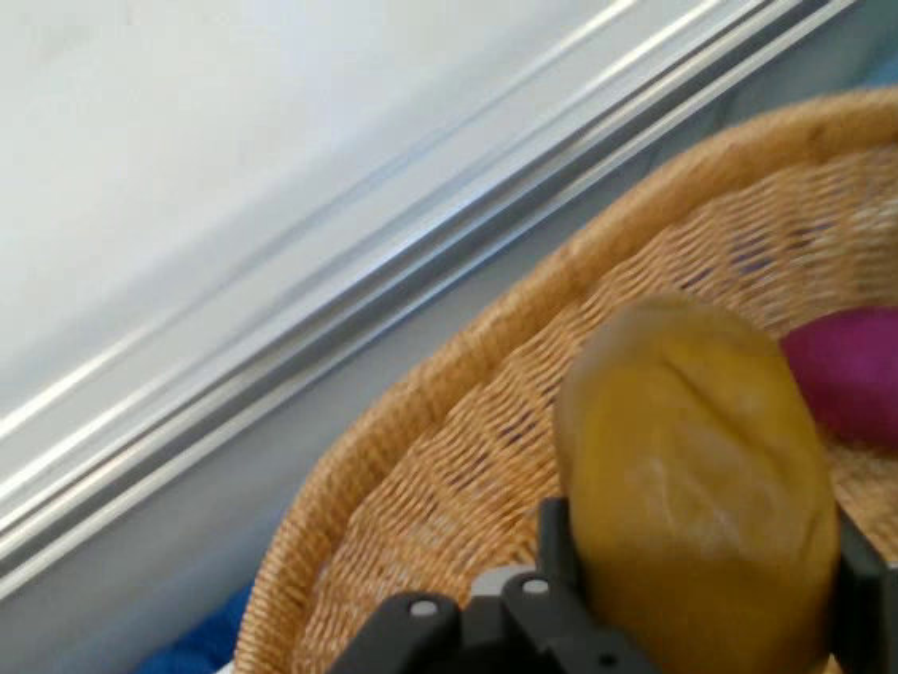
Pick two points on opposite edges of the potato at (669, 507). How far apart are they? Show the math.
Physical span ≈ 4.3 cm
Endpoints: (570, 531), (829, 471)
Span in the image = √((829 − 570)² + (531 − 471)²) = 266 px
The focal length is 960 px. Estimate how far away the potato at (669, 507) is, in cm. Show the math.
Depth = focal length × physical span ÷ span in the image = 960 × 4.3 ÷ 266 = 15.5 cm
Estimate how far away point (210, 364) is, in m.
0.456
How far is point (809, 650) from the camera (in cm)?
15.1
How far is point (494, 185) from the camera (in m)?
0.460
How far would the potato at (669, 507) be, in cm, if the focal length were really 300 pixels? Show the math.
Depth = focal length × physical span ÷ span in the image = 300 × 4.3 ÷ 266 = 4.8 cm
